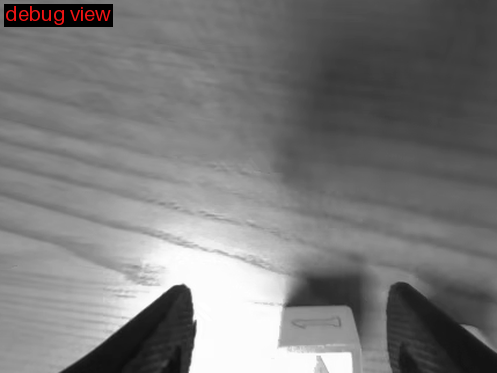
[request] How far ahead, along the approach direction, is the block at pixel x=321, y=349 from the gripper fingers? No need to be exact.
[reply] 2cm
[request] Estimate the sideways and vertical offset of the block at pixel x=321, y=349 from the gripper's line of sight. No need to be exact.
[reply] 1cm right; 4cm down
